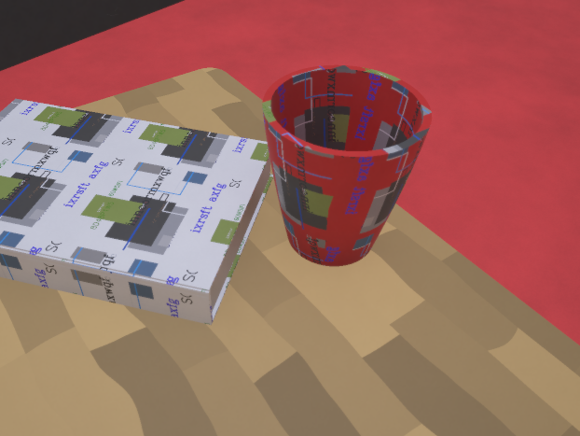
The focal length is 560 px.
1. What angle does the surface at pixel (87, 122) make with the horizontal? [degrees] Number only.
0
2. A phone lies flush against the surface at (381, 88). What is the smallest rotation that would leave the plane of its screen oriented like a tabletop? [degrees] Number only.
84
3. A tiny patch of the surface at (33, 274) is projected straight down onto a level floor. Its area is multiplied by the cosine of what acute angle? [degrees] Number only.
90
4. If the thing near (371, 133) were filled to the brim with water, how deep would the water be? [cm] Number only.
7.7
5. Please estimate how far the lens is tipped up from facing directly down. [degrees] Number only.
47
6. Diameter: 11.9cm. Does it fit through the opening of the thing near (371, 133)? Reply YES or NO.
NO
